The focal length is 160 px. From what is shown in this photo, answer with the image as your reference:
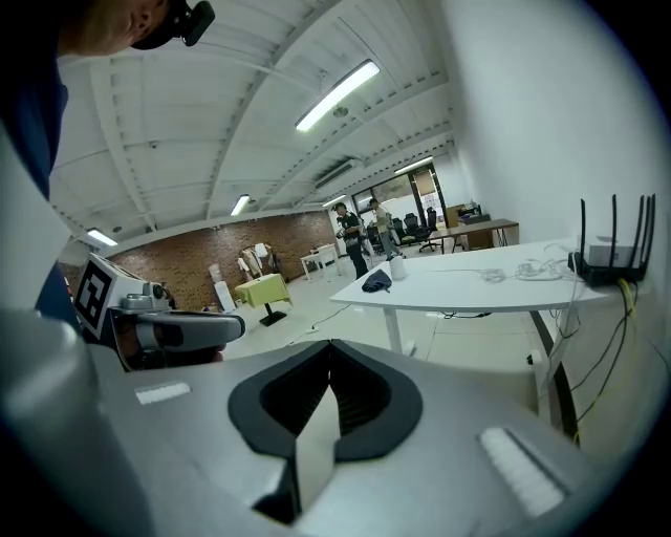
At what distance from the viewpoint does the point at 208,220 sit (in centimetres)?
383.4

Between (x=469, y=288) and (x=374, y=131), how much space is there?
358.3cm

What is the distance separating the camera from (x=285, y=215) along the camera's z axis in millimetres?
5674

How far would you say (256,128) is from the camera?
1.738 meters

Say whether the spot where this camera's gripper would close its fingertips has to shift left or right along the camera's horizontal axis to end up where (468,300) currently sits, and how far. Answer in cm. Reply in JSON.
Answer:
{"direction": "right", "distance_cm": 39.8}

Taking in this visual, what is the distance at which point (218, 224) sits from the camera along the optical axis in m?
4.039

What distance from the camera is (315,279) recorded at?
4.526m

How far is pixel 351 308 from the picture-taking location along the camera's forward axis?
85.74 inches

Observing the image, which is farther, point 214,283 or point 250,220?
point 250,220

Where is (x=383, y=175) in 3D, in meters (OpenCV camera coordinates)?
(1.720, -3.031, 4.878)

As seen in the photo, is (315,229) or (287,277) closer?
(287,277)

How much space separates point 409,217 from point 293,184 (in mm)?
3906

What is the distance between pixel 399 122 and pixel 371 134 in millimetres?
636

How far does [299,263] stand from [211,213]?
3299 mm

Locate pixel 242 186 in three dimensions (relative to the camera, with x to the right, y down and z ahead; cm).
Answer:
(-213.7, -186.2, 326.0)

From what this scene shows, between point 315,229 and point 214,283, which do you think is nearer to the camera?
point 214,283

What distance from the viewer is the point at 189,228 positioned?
346.6 cm

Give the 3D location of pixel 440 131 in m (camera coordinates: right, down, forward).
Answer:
(2.451, -3.016, 2.548)

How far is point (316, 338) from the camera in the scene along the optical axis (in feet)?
5.672

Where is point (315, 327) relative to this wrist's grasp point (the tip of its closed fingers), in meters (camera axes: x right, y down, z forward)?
(-0.222, 0.765, 1.857)

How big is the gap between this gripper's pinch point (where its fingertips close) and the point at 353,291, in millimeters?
668

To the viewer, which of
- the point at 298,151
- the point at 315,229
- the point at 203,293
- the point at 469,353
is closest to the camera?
the point at 469,353

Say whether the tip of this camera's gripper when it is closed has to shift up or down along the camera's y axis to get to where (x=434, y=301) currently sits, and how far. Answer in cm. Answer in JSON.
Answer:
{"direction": "down", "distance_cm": 6.2}

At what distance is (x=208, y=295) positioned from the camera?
143.92 inches

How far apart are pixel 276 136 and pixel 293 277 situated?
424.2cm

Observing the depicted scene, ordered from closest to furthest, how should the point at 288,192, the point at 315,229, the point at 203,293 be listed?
the point at 203,293, the point at 288,192, the point at 315,229

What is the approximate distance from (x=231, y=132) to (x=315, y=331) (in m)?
2.833
